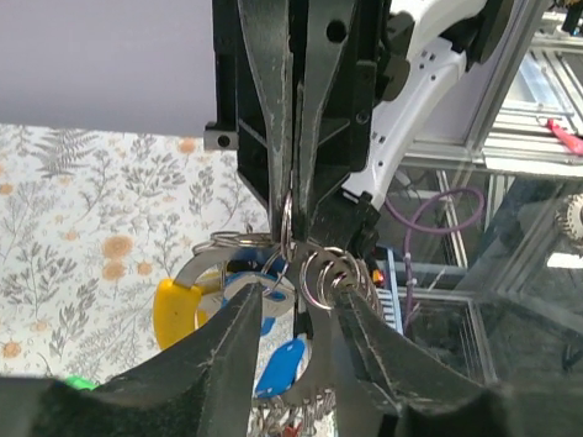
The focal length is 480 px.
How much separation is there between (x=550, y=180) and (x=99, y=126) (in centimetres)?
79.8

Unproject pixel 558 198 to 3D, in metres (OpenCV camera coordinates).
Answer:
(0.444, -0.034, 0.780)

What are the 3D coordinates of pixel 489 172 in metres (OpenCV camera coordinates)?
(0.342, -0.079, 0.819)

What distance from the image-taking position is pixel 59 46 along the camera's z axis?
76.7 centimetres

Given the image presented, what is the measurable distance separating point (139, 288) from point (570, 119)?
0.864 meters

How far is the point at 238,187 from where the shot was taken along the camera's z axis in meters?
0.742

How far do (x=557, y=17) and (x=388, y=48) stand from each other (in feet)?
3.754

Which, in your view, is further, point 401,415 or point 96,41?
point 96,41

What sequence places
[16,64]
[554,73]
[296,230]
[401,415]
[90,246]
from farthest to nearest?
[554,73]
[16,64]
[90,246]
[296,230]
[401,415]

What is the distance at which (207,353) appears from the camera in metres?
0.089

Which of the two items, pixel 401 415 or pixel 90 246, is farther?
pixel 90 246

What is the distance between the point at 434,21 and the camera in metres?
0.417

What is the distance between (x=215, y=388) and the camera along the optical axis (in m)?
0.073

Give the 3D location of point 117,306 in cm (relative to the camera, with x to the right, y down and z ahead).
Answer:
(-21.2, 10.8, 58.7)

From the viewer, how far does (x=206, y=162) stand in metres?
0.778

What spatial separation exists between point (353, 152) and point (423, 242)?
19.76 inches

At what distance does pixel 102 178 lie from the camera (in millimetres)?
739

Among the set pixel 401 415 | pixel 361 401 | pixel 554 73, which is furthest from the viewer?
pixel 554 73

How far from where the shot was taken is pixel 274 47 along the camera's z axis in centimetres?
17.7

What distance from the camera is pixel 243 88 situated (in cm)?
20.7

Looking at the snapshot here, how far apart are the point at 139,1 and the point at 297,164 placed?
0.665m

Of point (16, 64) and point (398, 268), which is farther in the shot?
point (16, 64)
